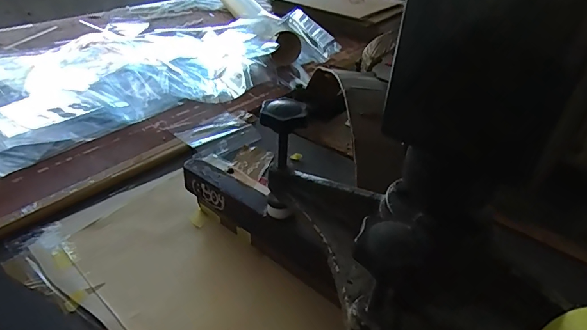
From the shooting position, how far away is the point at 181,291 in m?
0.332

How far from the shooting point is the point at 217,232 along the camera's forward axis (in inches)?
15.49

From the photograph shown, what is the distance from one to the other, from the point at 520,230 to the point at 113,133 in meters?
0.531

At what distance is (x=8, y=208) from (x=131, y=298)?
189 mm

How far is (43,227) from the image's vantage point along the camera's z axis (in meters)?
0.389

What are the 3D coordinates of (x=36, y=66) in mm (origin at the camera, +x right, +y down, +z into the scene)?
(-444, -170, 656)

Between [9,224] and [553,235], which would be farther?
[553,235]

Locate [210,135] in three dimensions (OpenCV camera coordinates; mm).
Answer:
(-116, -42, 534)

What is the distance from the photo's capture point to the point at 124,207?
421 millimetres

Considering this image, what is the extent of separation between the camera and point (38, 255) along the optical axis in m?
0.359

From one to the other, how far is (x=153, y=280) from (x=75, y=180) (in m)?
0.186

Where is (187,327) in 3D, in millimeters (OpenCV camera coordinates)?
(-84, 130, 302)

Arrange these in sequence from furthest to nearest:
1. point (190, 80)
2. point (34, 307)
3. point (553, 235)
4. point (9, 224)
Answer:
point (190, 80) → point (553, 235) → point (9, 224) → point (34, 307)

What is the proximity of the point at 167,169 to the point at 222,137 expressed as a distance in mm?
93

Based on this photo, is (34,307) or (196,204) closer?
(34,307)

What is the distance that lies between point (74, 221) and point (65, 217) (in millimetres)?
13

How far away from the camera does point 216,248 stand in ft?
1.241

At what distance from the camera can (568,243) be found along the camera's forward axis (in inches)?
16.19

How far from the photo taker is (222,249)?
0.378 meters

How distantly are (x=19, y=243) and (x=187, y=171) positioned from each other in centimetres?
17.3

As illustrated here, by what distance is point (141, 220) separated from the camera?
0.409 m

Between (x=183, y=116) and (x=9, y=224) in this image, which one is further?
(x=183, y=116)

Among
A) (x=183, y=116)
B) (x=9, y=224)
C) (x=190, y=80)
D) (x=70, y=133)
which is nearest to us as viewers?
(x=9, y=224)
